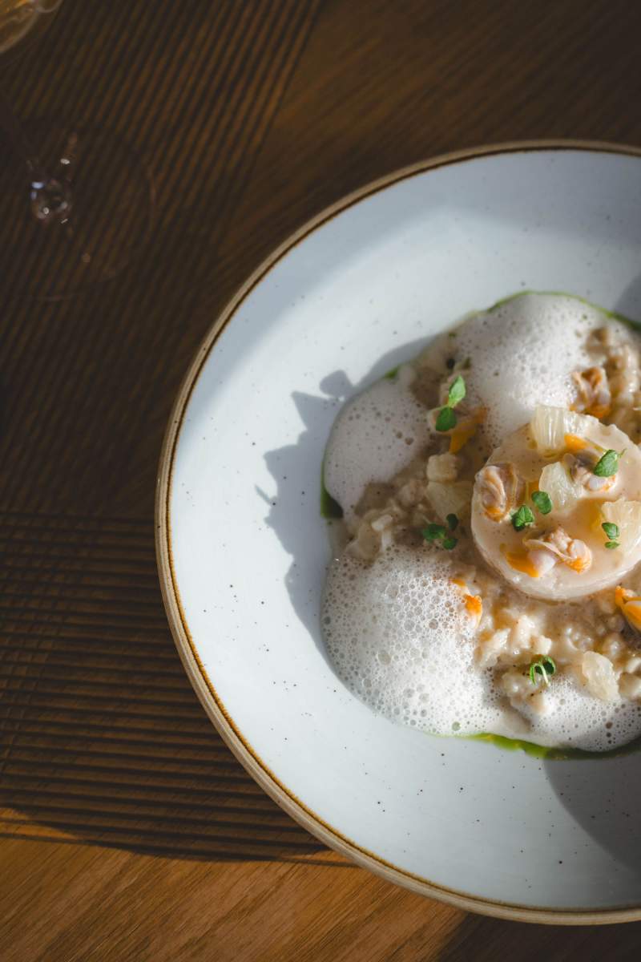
The maximum extent of the green microgreen sprig near <451, 404> is roughly 19 millimetres.
The camera's distance to the green microgreen sprig near <451, 404> comes out to 457 millimetres.
